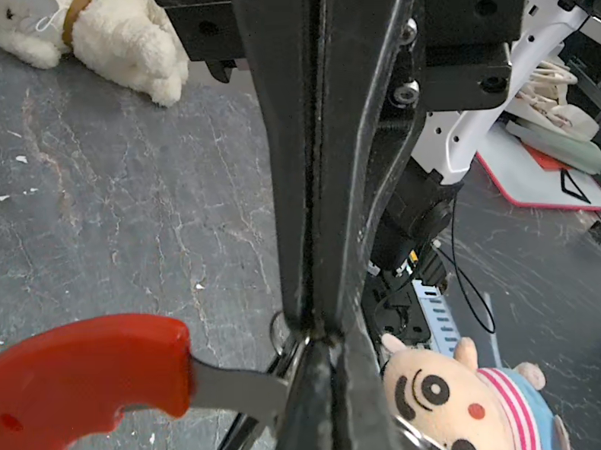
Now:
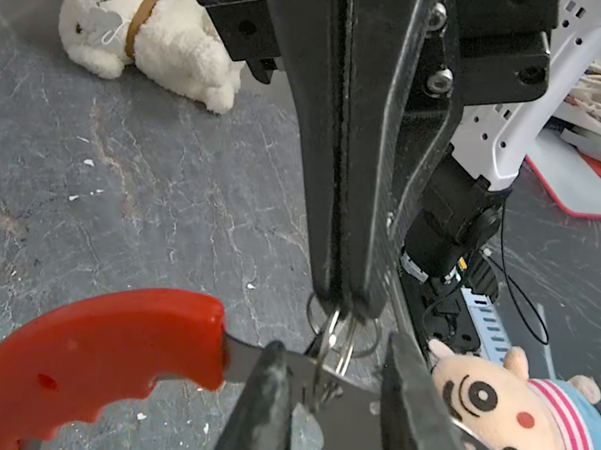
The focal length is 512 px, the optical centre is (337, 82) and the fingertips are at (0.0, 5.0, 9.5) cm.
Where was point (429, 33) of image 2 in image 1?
[400, 49]
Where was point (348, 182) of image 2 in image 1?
[320, 206]
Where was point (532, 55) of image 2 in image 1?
[495, 66]
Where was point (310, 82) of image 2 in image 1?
[281, 100]
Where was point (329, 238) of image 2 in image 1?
[301, 263]
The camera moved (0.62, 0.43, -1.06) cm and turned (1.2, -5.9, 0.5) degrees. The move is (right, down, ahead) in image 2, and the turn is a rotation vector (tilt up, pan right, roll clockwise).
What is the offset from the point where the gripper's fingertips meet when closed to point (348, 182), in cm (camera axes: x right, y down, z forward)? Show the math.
Match in image 1: (320, 206)
Lens distortion: small
Without the rotation = (320, 206) rotated by (-1.2, 5.9, -0.5) degrees = (374, 218)
Shift in y = 218 - 182 = 36 px
Pixels from centre = 218 - 82 = 136 px
Depth = (focal length * move down - pixels from centre * move ahead) / shift = (512 * 0.43 - 136 * (-1.06)) / 36 = (220.16 - (-144.16)) / 36 = 364.32 / 36 = 10.1 cm
Right of the camera ~ 0.2 cm
Down from the camera ~ 1.8 cm
Offset = (right, down, depth) - fingertips = (0.2, 1.8, 10.1) - (0.0, 5.0, 9.5) = (0.2, -3.2, 0.6) cm
Would the fingertips close on that exact spot? no
